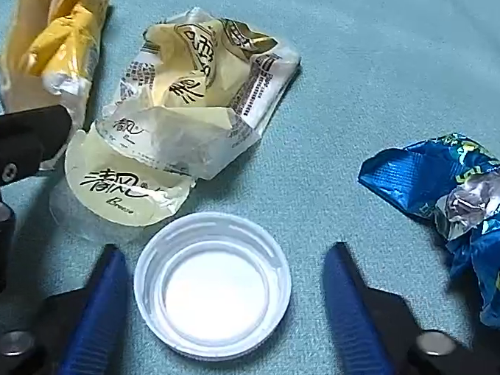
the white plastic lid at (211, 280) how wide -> Maybe 4.0 cm.
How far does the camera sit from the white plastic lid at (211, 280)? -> The white plastic lid at (211, 280) sits about 11.9 cm away.
